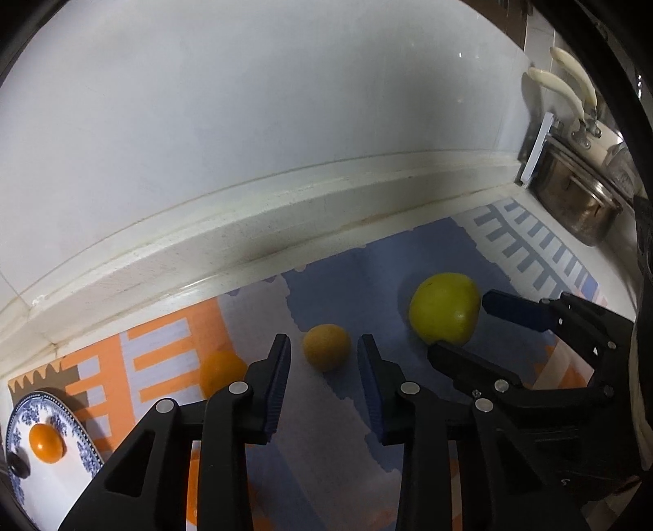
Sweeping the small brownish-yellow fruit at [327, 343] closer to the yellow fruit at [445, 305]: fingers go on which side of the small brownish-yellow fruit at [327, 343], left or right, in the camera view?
Left.
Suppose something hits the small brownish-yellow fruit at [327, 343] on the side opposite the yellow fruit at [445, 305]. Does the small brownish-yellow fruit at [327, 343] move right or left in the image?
Right.
